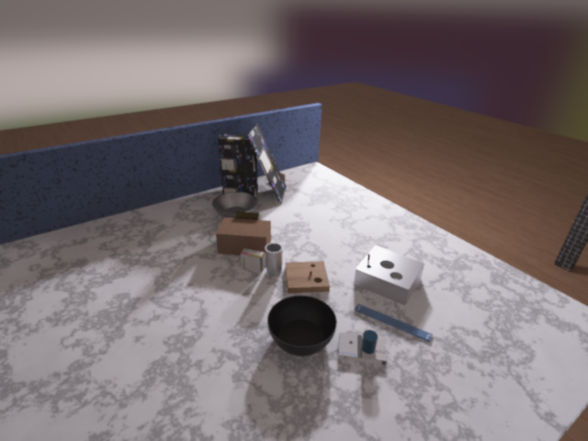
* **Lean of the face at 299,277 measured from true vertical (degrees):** 90
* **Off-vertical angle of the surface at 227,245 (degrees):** 0
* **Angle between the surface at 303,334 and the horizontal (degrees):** 0
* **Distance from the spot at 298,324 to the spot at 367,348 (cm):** 13.7
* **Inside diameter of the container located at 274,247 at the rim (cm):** 3.3
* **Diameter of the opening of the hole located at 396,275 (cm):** 2.6
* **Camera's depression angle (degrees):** 31
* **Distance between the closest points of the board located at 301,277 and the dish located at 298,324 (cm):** 6.3
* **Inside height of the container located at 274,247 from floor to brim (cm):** 6.2
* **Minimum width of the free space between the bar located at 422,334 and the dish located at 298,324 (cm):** 7.4
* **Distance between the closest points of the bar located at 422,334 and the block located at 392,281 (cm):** 5.0
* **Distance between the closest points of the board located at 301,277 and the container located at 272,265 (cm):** 0.8
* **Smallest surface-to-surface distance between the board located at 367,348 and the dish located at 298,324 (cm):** 1.7
